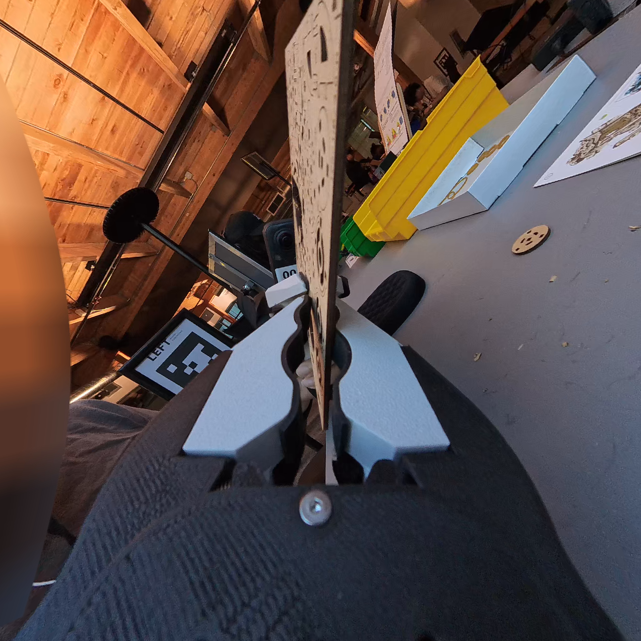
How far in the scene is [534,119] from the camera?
28.6 centimetres

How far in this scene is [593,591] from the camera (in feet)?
0.269

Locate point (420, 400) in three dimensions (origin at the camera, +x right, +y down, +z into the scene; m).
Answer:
(0.028, 0.023, 0.076)

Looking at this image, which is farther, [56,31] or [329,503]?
[56,31]

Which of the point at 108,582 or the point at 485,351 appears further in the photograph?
the point at 485,351

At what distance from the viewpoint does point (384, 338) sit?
101 millimetres

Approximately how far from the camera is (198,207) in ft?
16.305

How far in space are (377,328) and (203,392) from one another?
0.065 m

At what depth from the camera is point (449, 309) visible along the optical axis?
24.4 centimetres

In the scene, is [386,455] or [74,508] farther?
[74,508]

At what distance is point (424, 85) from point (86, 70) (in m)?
3.775

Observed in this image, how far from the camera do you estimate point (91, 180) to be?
3.219 metres

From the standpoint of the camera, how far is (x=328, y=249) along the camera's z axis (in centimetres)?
8.4

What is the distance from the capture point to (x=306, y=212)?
0.414 feet

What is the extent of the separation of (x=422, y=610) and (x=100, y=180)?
15.135 feet

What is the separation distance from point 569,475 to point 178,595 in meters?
0.134

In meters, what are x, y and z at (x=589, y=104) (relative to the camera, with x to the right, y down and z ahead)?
(0.262, -0.210, 0.262)

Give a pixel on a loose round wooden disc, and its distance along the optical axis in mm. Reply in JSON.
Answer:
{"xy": [530, 239], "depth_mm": 206}
